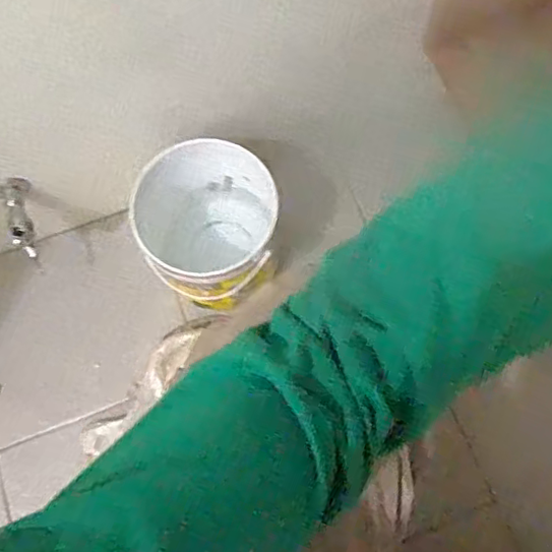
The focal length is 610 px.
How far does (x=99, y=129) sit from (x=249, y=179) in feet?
0.755

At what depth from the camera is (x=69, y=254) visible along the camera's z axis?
89.0 cm

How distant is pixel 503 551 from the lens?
31.41 inches

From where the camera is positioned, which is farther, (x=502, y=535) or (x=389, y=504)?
(x=502, y=535)

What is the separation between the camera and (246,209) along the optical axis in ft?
2.793

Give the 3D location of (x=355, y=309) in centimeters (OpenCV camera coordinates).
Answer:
(3.7, 1.5, 28.2)

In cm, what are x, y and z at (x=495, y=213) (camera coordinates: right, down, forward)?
(9.5, -2.7, 26.4)

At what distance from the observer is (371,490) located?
15.12 inches

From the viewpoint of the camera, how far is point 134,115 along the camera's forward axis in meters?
0.869

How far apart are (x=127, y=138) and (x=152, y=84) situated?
0.086 m

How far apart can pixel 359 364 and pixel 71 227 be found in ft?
2.285

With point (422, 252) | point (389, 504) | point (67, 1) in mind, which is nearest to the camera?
point (422, 252)

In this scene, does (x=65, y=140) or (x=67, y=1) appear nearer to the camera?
(x=67, y=1)

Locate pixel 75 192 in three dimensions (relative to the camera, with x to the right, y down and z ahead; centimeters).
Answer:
(-28.2, -11.8, 86.7)

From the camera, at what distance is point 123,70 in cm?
82.8

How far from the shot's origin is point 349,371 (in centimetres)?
27.7

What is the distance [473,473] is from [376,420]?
617 millimetres

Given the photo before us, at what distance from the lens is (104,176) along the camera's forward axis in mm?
886

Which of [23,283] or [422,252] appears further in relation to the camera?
[23,283]

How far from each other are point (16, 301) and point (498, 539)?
2.413 feet

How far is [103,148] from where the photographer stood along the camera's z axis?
873mm

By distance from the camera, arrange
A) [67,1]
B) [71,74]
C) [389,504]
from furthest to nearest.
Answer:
[71,74] → [67,1] → [389,504]

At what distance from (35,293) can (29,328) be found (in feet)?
0.168
